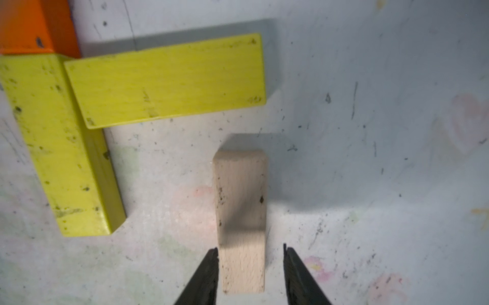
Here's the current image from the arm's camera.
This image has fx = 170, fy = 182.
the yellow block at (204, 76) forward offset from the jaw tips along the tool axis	27 mm
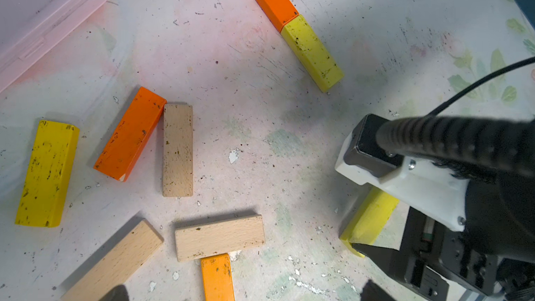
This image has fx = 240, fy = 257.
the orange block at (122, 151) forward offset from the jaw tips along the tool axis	142 mm
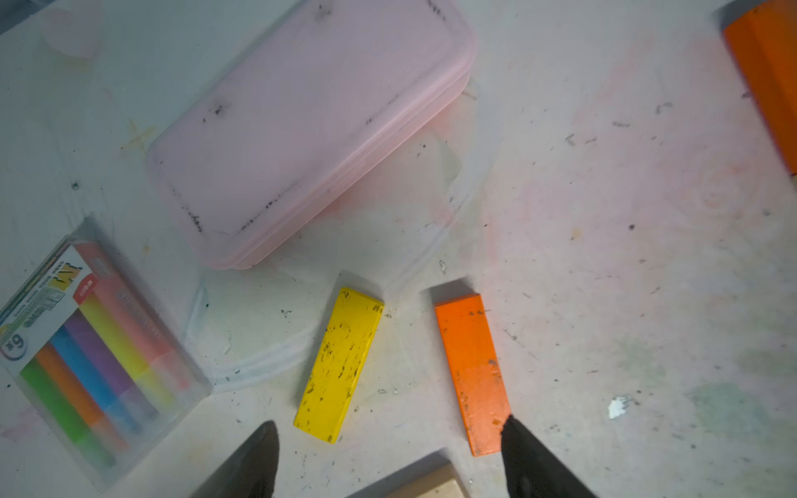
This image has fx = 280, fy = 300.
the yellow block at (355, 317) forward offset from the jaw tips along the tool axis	80 mm
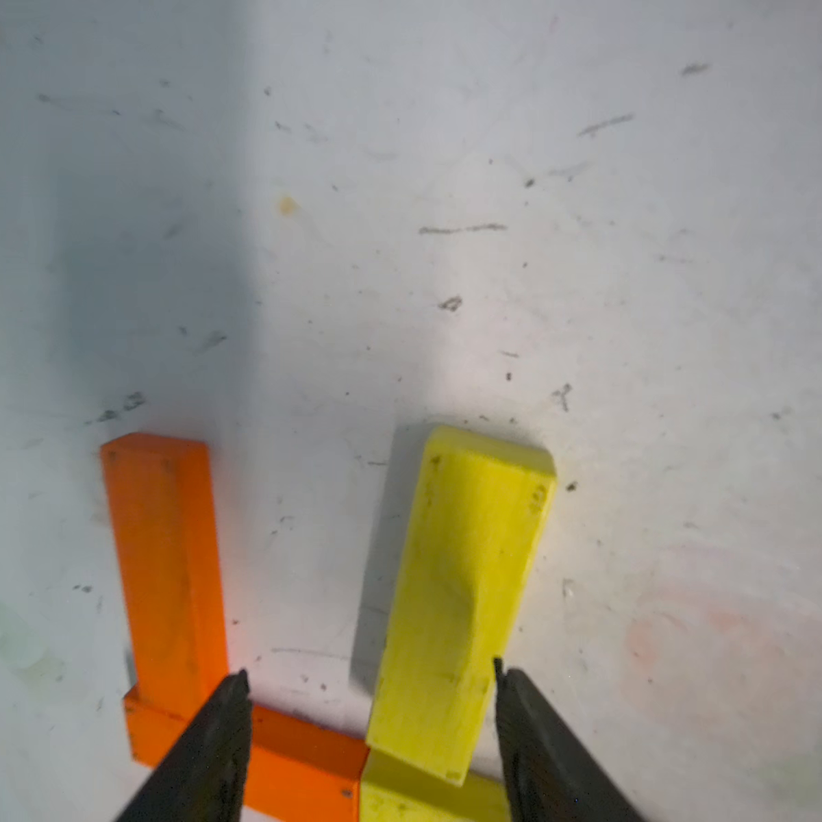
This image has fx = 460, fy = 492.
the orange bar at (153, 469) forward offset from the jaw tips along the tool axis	47 mm
